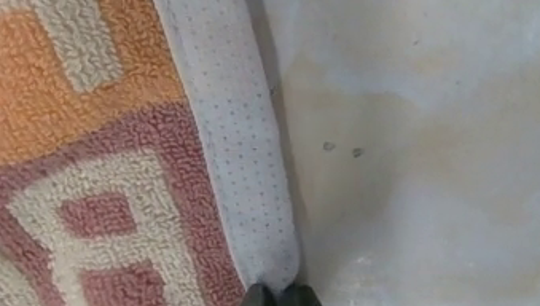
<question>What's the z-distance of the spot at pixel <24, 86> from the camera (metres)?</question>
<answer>roughly 0.129 m</answer>
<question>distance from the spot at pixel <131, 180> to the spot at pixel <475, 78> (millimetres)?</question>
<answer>roughly 68 mm</answer>
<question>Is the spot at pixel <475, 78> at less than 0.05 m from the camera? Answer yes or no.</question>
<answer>no</answer>
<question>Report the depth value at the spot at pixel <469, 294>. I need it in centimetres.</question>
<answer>roughly 14.2 cm</answer>
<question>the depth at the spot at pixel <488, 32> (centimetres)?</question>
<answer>roughly 11.4 cm</answer>
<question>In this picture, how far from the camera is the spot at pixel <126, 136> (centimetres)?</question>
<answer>roughly 13.2 cm</answer>
